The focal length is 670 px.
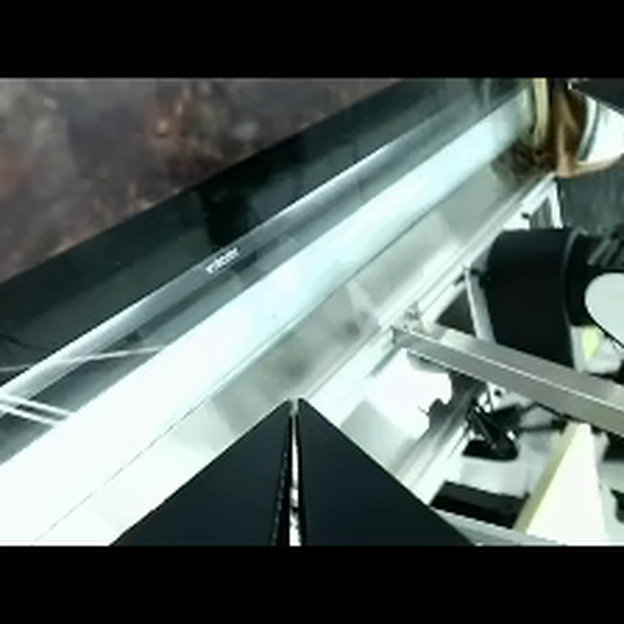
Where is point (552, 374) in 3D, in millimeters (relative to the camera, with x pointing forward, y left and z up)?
(405, -159, -31)

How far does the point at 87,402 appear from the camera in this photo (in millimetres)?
333

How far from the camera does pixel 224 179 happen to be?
1.305 feet

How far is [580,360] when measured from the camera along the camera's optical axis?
611 mm

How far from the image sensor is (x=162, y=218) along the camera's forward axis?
0.36m

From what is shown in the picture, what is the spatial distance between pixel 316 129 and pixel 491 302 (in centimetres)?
26.3

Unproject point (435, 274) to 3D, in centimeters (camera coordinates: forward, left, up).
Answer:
(58.2, -12.6, 4.2)

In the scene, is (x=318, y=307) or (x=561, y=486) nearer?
(x=318, y=307)

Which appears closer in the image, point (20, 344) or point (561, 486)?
point (20, 344)

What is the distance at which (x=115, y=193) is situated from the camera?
338mm

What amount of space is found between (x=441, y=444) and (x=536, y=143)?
0.38 meters

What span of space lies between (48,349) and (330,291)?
216 millimetres

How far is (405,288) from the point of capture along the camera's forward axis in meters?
0.55

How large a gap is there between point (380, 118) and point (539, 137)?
0.31 m

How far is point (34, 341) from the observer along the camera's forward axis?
312mm

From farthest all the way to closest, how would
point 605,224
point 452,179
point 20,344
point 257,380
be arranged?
point 605,224 > point 452,179 > point 257,380 > point 20,344

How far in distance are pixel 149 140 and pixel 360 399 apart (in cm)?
24.0

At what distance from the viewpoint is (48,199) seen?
1.014 ft

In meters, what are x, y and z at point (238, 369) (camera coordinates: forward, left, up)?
(0.410, 0.032, -0.028)

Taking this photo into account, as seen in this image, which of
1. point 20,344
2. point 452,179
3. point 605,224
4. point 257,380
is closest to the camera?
point 20,344

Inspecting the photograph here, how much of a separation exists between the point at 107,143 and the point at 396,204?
0.27m

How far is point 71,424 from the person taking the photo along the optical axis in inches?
12.77
